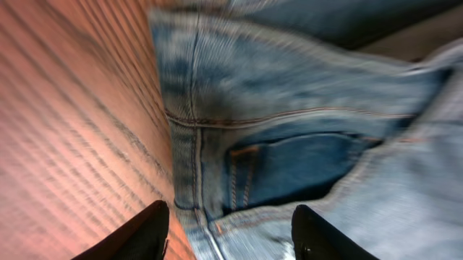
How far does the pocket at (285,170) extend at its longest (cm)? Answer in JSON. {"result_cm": 6.8}
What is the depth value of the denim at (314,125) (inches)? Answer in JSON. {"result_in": 4.4}
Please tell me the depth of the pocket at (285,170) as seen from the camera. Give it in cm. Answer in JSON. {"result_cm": 11.8}
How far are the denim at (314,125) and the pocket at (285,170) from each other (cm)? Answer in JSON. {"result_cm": 2.7}
